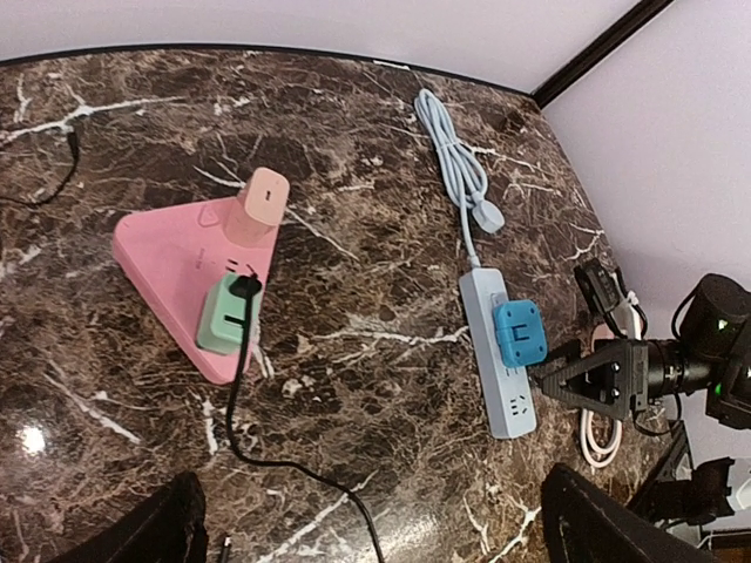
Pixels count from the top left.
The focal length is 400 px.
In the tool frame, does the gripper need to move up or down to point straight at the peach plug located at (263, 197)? up
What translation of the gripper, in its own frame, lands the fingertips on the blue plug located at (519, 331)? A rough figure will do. right by 0.15 meters, down by 0.11 meters and forward by 0.26 meters
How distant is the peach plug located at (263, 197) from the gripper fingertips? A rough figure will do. approx. 0.21 meters
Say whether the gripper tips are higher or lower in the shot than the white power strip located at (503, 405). lower
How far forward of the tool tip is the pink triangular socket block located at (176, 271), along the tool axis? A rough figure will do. approx. 0.17 meters
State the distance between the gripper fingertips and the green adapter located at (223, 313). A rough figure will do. approx. 0.15 meters
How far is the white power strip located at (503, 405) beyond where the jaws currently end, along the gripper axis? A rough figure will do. approx. 0.21 meters
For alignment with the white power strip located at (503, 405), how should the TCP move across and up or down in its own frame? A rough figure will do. right by 0.13 meters and down by 0.16 meters
